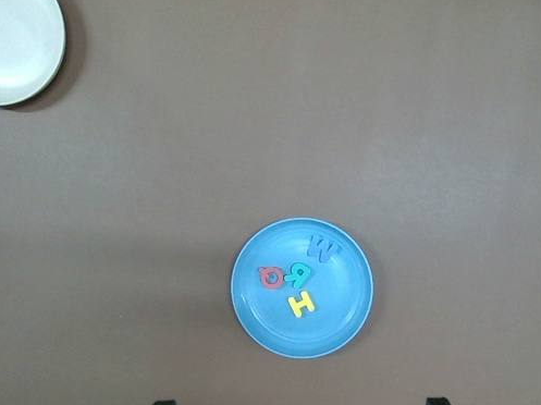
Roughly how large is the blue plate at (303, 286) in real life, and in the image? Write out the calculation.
True span ≈ 19.8 cm
Edge pixels: (231, 287), (372, 287)
Apparent span = 372 − 231 = 141 px
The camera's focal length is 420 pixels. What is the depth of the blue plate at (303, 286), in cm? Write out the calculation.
Depth = focal length × true span / apparent span = 420 × 19.8 / 141 = 59.0 cm
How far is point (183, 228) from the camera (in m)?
0.61
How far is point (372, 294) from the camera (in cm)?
58.2
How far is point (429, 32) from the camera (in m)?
0.58
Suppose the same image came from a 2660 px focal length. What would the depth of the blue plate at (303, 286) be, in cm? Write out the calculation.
Depth = focal length × true span / apparent span = 2660 × 19.8 / 141 = 373.5 cm
